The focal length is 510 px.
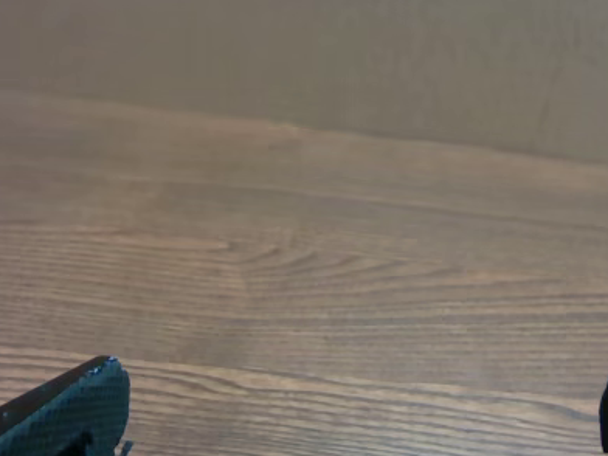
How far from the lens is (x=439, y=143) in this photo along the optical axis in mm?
596

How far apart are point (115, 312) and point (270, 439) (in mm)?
135

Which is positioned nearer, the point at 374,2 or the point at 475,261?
the point at 475,261

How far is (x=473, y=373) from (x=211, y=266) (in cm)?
19.7

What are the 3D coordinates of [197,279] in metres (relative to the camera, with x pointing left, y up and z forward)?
(0.073, -0.036, 0.366)

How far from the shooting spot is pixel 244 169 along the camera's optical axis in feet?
1.66

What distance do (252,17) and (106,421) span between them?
52.8 cm

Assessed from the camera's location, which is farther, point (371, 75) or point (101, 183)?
point (371, 75)

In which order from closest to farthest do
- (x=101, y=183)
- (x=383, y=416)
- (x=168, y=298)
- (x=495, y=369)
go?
1. (x=383, y=416)
2. (x=495, y=369)
3. (x=168, y=298)
4. (x=101, y=183)

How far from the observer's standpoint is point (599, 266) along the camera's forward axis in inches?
16.05

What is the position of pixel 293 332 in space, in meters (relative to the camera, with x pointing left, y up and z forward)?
(0.005, -0.067, 0.329)

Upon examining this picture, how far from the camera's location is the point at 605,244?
43.6 centimetres

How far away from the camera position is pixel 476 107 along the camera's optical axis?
1.887 feet

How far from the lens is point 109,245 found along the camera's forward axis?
39.2cm

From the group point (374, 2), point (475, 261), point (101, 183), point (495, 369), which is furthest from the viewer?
point (374, 2)

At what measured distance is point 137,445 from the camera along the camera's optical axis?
26.2 centimetres

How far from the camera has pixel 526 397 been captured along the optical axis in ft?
0.96

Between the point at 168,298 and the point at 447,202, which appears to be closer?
the point at 168,298

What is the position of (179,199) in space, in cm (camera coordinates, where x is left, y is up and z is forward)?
(10.6, 2.5, 45.2)

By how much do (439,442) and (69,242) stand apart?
293 millimetres

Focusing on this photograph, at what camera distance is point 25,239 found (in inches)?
15.49

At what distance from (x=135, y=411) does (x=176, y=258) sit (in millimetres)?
130

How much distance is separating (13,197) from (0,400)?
0.686ft
